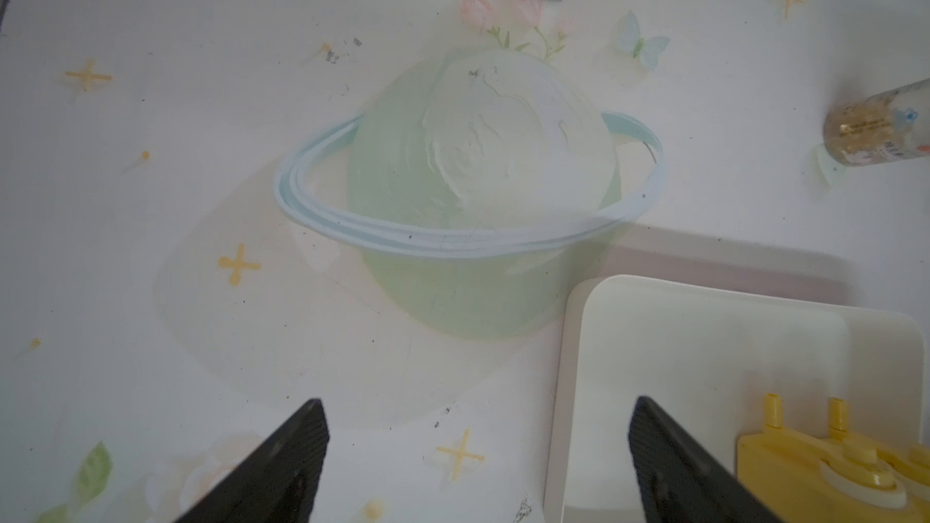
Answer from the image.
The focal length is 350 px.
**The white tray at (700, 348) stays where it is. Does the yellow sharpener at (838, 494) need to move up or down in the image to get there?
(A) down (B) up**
B

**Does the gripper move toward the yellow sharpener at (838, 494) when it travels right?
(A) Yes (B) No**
A

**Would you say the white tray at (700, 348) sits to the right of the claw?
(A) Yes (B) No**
A

